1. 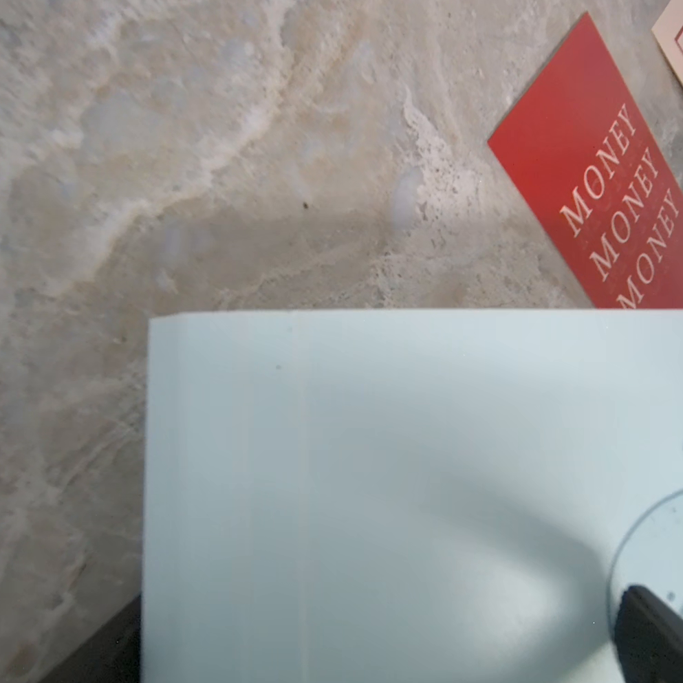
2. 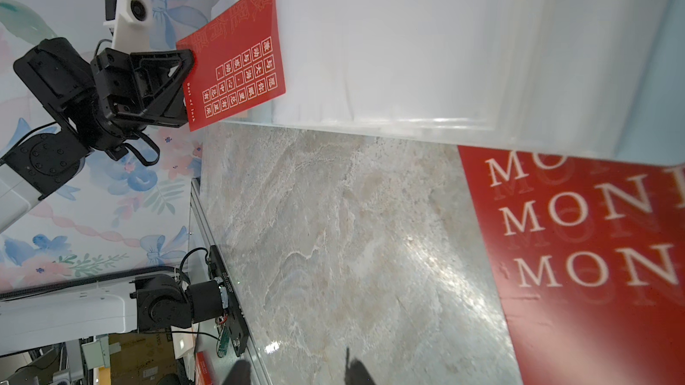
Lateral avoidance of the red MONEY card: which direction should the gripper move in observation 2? Right
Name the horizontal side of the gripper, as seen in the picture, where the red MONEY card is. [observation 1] Right
